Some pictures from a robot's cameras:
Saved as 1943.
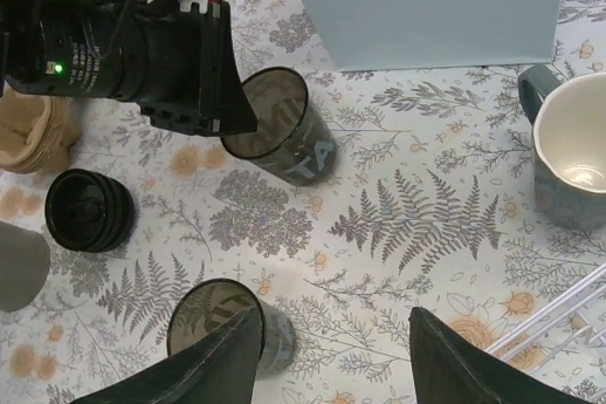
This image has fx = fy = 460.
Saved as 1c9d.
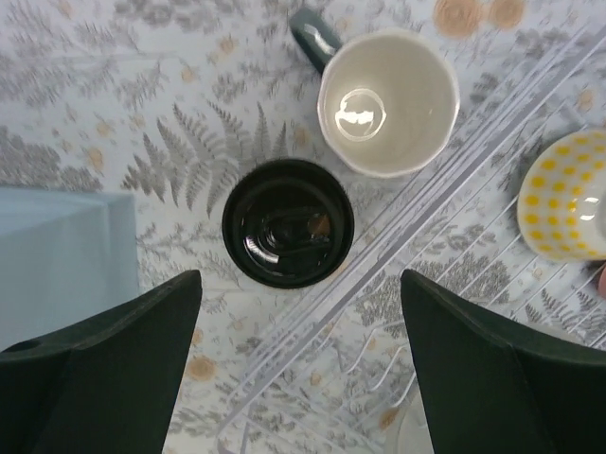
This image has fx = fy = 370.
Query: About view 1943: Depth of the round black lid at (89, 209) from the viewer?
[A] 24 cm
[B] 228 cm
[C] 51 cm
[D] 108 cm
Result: C
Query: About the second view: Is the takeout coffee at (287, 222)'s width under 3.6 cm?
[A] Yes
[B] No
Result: B
